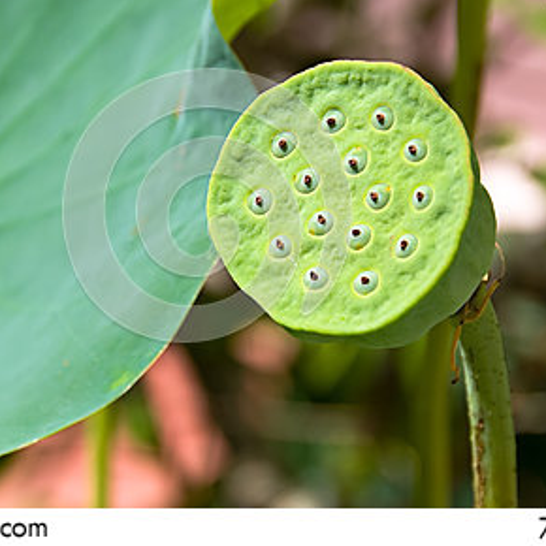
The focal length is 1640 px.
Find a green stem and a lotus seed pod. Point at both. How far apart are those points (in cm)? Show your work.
Green stem: pixel (488, 413), depth: about 46.6 cm
Lotus seed pod: pixel (351, 204), depth: about 42.4 cm
Offset in the image plane: about 7.2 cm
Depth offset = 46.6 - 42.4 = 4.2 cm
Total distance = sqrt(offset in the image plane^2 + depth offset^2) = sqrt(7.2^2 + 4.2^2) = 8.3 cm
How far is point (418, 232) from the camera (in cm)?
41.0
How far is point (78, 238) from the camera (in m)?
0.564
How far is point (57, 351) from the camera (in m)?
0.530
